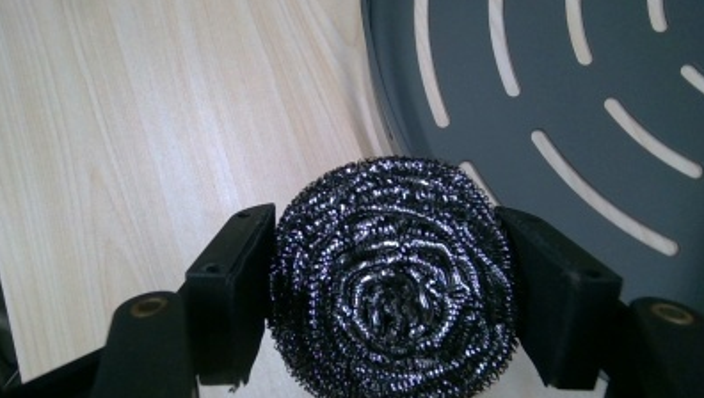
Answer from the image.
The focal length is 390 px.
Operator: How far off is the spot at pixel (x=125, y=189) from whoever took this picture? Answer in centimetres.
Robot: I'd estimate 21.5 centimetres.
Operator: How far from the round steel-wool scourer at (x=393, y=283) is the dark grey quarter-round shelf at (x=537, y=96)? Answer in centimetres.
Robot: That's roughly 17.2 centimetres.
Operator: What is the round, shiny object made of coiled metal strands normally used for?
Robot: It is used for scrubbing stubborn dirt off pots, pans and other hard surfaces.
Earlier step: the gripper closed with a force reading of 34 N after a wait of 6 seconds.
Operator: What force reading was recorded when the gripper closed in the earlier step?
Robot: 34 N
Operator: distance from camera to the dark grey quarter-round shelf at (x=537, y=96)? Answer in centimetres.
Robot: Somewhere near 20.1 centimetres.
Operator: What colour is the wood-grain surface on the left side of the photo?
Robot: Light beige
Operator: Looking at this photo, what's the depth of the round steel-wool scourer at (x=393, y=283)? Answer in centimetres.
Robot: The depth is 6.9 centimetres.
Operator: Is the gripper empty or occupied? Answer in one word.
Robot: Occupied
